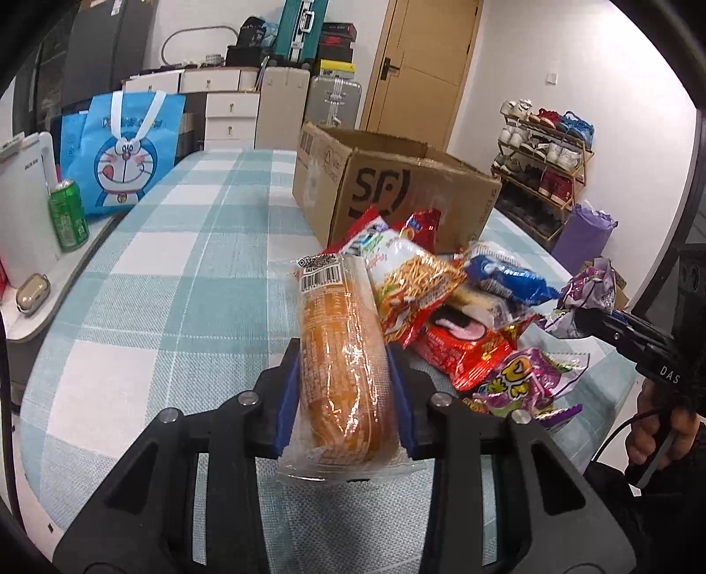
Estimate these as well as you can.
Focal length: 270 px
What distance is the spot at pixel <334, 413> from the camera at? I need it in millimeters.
97
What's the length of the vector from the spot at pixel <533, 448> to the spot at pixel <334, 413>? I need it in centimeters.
7
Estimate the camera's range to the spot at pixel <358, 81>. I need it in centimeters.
238
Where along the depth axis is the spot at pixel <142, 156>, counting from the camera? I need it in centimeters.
46
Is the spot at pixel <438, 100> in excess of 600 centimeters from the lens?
no
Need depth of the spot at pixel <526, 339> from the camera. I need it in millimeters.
259
